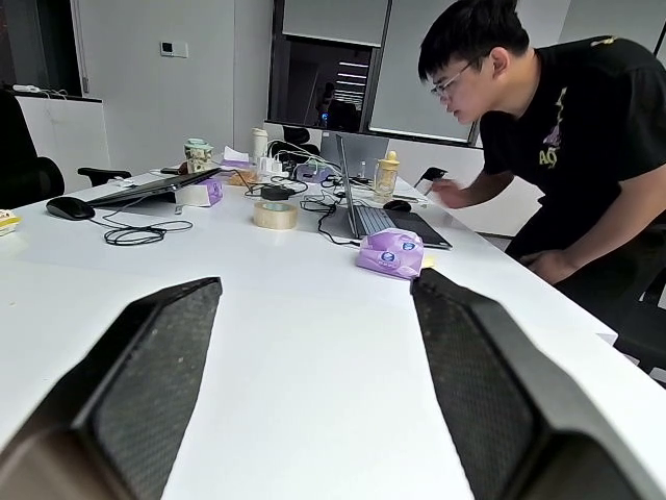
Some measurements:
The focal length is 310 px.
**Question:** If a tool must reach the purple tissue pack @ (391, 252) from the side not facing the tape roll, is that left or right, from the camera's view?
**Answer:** Right.

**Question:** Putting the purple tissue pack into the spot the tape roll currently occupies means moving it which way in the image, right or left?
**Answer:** Left.

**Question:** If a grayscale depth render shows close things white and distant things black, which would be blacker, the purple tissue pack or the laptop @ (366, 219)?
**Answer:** The laptop.

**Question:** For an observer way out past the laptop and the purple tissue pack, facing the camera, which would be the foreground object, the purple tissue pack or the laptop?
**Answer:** The laptop.

